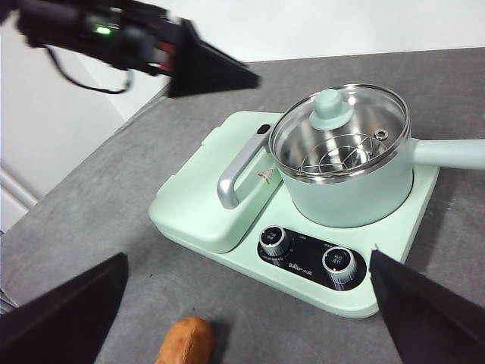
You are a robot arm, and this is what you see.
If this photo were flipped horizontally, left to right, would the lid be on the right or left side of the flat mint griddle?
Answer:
left
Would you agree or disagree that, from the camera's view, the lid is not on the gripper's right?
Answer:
disagree
